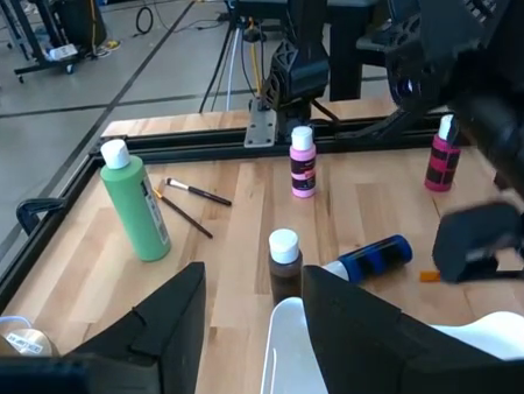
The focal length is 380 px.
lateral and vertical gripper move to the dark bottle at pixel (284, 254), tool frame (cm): right: 4.9, then down: 10.0
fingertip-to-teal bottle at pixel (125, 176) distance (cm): 32.9
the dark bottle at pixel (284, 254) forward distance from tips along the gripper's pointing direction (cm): 22.0
